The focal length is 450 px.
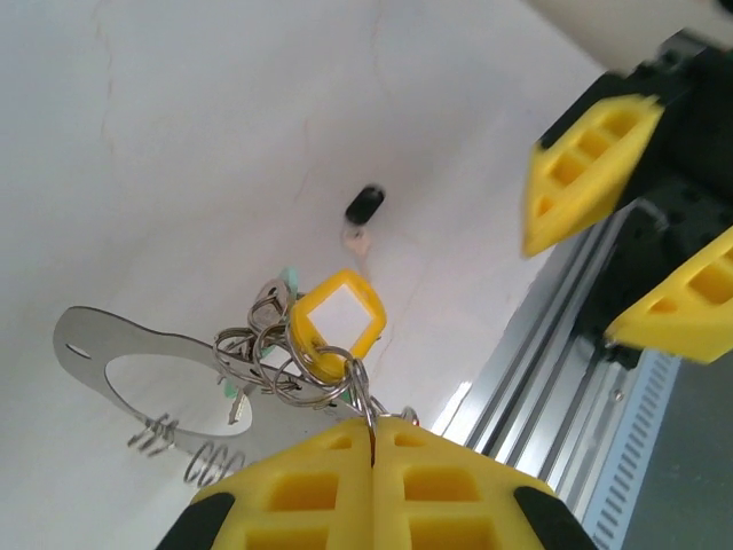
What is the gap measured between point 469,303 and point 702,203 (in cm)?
24.0

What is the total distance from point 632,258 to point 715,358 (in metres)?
0.345

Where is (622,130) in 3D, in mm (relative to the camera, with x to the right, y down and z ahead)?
(91, -51, 159)

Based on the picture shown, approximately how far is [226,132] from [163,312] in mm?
169

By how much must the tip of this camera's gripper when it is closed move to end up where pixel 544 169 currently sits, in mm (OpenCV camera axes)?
(63, -73, 70)

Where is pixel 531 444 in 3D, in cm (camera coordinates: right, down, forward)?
(13.8, 14.2, 37.6)

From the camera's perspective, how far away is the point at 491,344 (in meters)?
0.398

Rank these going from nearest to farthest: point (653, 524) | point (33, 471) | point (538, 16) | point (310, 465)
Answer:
point (310, 465), point (33, 471), point (653, 524), point (538, 16)

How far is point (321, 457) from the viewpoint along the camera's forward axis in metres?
0.074

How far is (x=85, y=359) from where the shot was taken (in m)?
0.290

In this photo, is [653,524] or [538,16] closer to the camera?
[653,524]

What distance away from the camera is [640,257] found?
1.437 ft

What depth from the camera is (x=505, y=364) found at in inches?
15.64

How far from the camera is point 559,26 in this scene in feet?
2.099

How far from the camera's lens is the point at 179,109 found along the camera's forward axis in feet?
1.271

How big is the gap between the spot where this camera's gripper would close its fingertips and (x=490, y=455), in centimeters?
30.6

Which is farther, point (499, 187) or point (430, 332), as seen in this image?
point (499, 187)

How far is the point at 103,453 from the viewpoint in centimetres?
28.0

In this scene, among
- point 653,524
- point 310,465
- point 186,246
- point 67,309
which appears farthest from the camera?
point 653,524

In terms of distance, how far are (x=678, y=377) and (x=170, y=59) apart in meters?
0.579

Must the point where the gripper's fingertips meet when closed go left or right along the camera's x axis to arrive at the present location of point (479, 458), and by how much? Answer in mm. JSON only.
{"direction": "right", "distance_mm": 17}

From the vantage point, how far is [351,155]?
1.397 ft

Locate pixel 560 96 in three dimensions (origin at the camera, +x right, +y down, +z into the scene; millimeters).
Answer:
(244, -223, 563)

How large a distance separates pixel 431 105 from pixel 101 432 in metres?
0.420

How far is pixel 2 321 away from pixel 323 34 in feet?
1.273

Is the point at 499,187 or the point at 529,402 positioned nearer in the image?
the point at 529,402

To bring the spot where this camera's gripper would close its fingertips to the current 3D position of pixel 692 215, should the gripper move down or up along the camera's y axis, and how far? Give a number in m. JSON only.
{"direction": "up", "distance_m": 0.058}
